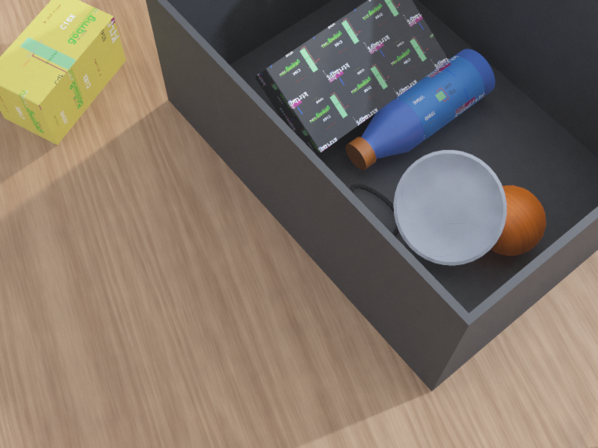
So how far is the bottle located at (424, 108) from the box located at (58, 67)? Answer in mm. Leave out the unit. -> 354
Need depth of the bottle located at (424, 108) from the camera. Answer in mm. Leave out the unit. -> 799
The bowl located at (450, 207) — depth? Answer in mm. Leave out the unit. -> 757
